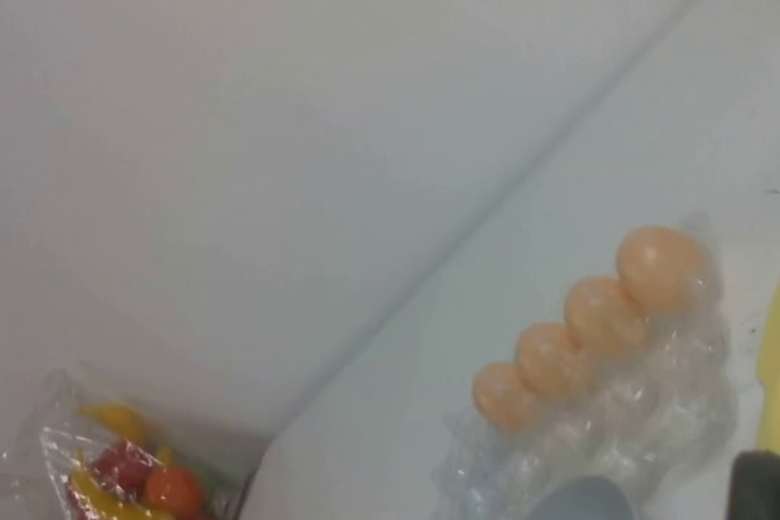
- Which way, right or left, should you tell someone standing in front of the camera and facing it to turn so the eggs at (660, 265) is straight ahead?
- Left.
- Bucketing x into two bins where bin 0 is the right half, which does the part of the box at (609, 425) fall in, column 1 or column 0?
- Column 0.
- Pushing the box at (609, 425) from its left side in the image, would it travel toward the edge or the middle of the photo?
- The edge.
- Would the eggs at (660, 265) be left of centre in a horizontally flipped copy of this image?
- Yes.
